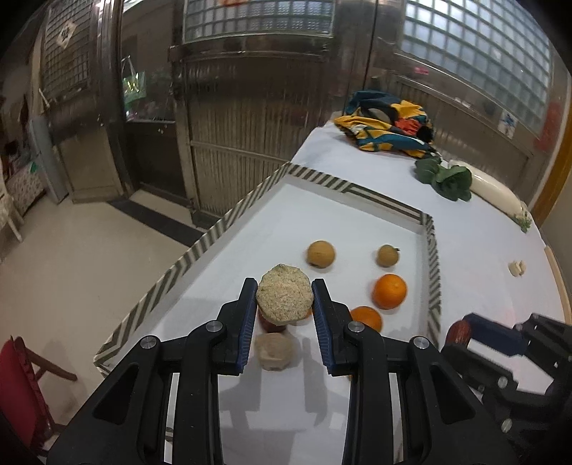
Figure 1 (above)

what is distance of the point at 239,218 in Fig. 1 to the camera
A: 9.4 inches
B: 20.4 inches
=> A
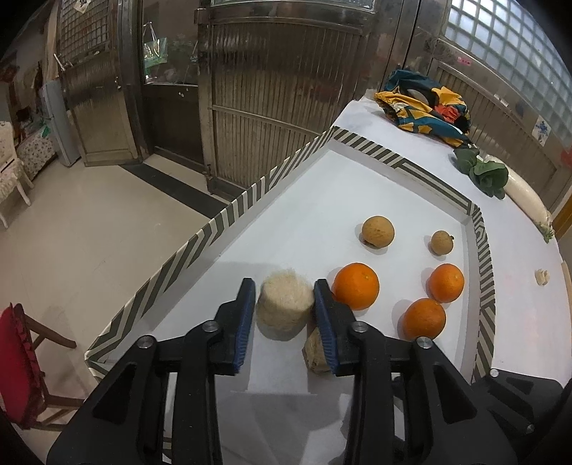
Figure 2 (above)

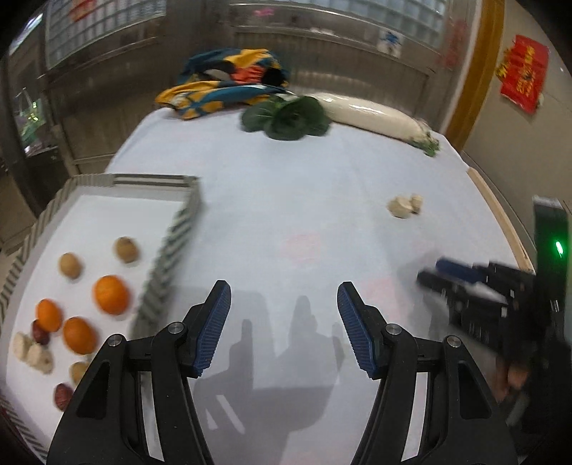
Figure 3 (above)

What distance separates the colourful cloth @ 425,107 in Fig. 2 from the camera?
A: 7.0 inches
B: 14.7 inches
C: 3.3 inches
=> B
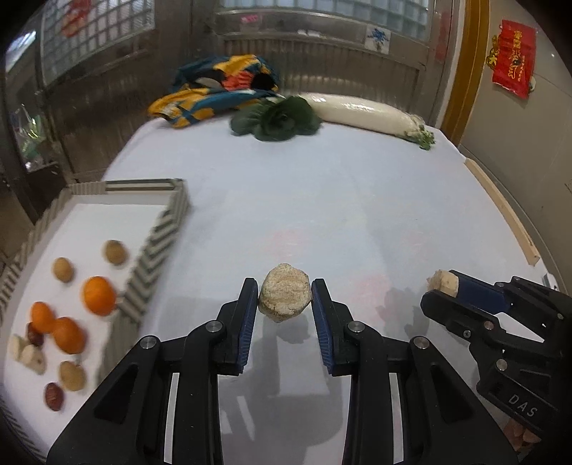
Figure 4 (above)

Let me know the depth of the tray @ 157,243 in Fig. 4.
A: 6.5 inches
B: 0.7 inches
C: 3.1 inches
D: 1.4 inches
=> A
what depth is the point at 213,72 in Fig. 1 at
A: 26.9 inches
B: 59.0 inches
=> A
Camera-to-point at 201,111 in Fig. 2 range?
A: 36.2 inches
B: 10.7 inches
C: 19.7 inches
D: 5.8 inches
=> A
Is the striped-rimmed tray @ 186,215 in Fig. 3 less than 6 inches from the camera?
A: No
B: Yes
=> A
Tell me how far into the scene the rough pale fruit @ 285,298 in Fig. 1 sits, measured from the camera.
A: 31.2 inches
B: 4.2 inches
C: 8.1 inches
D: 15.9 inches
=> B
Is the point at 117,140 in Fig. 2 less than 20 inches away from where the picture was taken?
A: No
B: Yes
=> A
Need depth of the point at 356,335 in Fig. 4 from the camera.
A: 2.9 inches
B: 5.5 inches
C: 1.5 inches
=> A
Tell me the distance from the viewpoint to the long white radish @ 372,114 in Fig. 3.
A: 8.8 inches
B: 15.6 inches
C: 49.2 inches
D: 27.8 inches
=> B
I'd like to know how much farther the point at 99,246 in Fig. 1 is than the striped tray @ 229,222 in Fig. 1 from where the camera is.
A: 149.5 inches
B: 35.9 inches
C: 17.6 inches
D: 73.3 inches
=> B
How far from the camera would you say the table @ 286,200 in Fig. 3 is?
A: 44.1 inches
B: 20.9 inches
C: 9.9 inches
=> C
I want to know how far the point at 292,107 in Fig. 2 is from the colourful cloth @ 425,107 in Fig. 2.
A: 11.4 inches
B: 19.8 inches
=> B
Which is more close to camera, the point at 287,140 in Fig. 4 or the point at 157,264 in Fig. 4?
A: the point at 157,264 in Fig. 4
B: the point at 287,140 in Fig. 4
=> A
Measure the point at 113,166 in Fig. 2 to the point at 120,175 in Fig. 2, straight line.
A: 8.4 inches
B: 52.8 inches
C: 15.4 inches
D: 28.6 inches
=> A
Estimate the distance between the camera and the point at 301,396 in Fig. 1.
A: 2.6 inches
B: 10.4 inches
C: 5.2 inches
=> C
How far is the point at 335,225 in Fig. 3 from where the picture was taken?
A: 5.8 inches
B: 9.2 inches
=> B
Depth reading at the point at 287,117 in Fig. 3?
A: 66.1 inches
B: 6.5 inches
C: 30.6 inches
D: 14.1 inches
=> D
